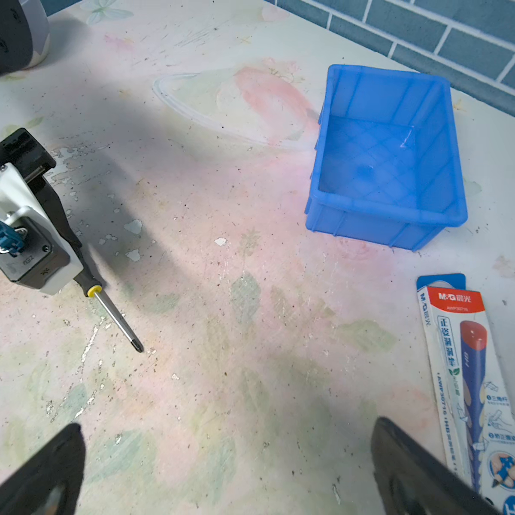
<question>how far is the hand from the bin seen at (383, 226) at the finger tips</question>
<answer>26.1 centimetres</answer>
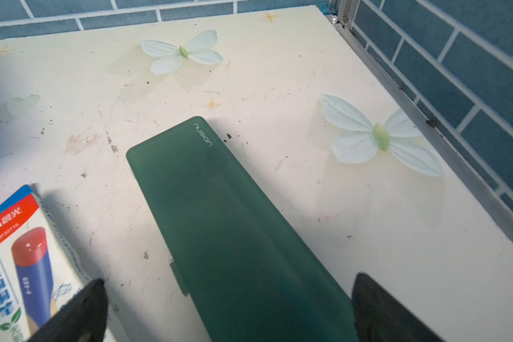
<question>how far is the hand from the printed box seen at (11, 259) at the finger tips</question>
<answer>15.1 centimetres</answer>
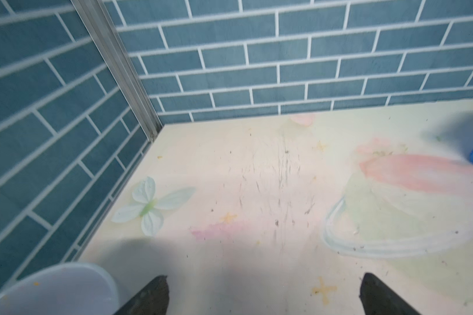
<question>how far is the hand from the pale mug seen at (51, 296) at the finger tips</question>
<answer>19.5 centimetres</answer>
